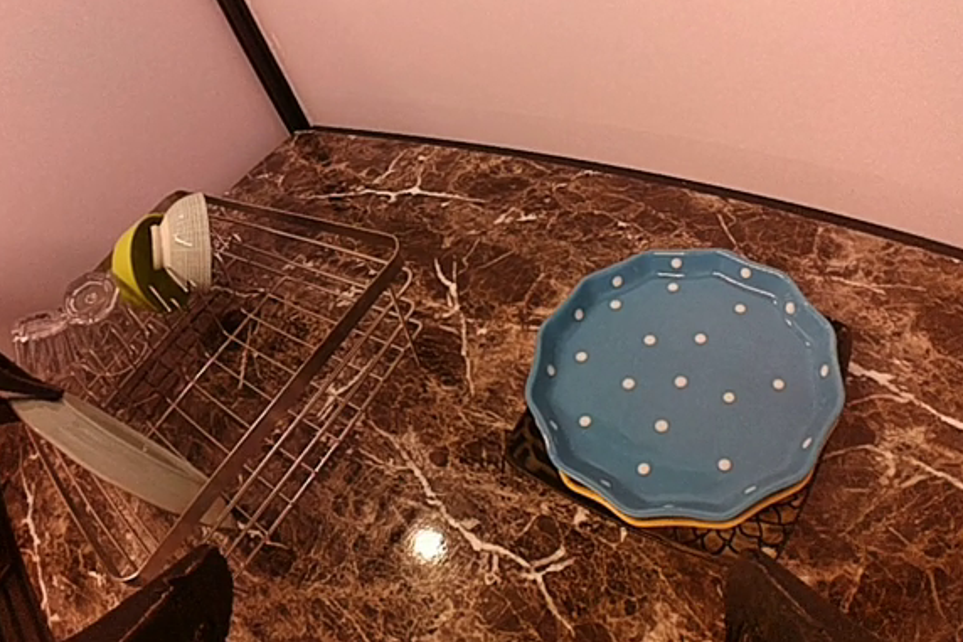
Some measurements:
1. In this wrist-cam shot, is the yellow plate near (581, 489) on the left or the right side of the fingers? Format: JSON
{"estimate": "right"}
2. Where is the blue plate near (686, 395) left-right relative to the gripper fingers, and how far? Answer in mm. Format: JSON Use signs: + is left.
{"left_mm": -126}
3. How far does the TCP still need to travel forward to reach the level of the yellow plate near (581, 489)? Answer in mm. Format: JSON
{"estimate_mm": 175}
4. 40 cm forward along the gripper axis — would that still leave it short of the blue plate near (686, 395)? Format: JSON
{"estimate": false}
